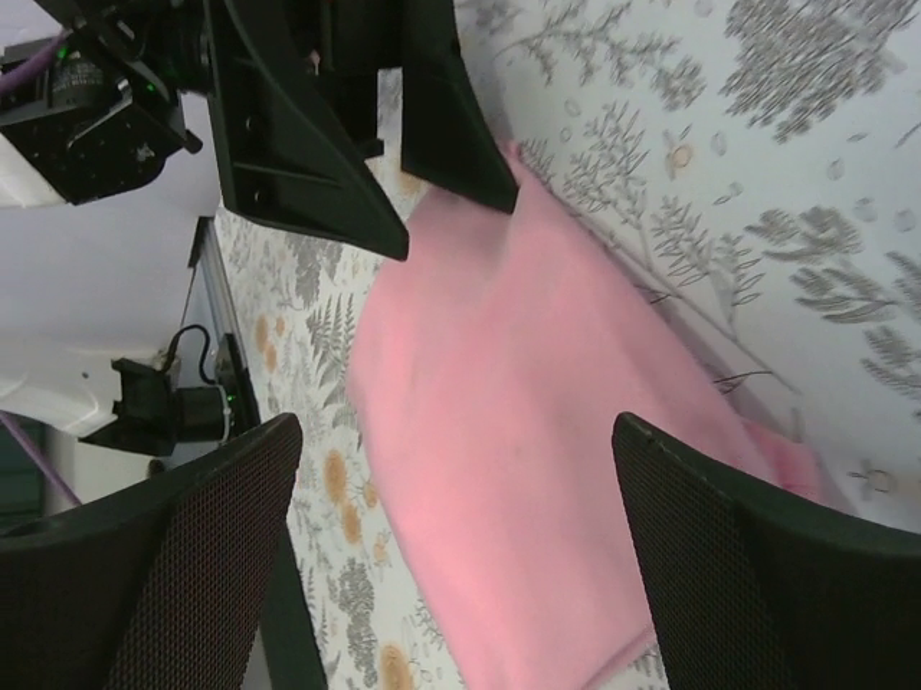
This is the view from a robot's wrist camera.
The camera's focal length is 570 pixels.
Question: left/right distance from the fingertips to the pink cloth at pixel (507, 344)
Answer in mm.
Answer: Right: 21mm

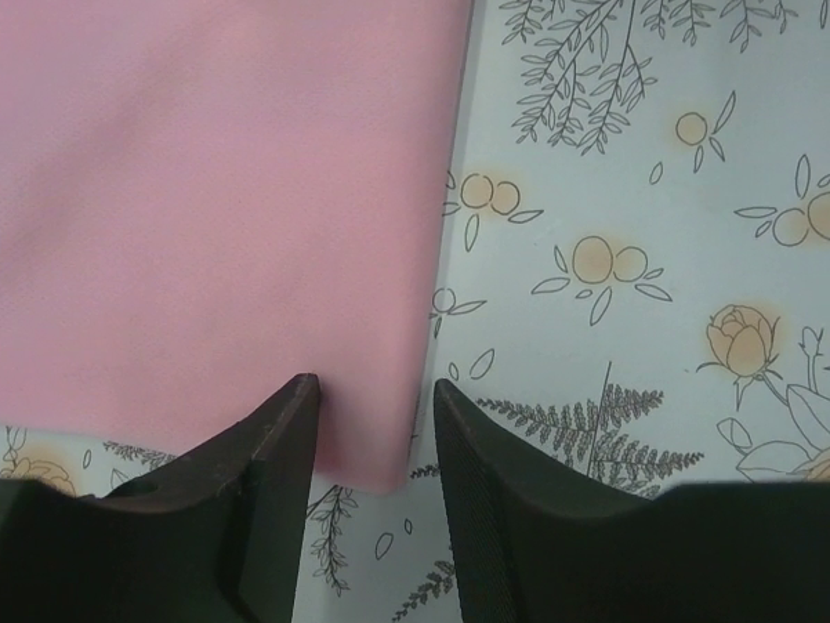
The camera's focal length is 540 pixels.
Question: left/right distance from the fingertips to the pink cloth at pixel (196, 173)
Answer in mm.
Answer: Left: 52mm

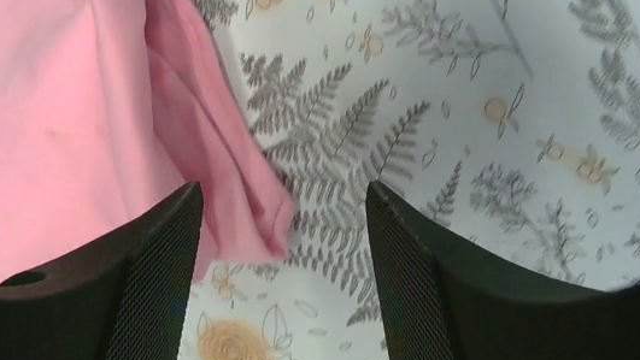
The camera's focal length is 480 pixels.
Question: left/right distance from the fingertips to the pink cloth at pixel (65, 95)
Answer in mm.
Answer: Left: 108mm

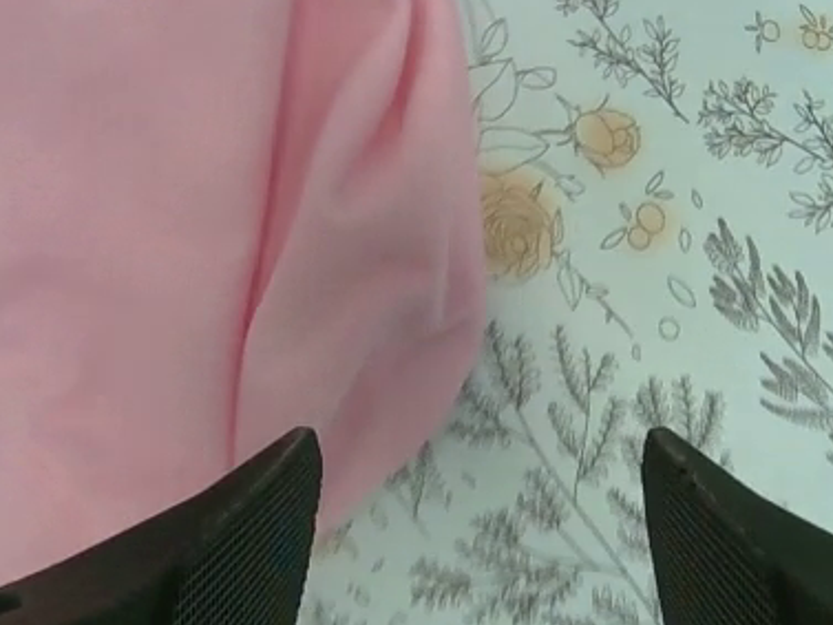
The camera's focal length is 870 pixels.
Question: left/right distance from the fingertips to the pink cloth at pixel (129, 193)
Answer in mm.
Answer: Left: 81mm

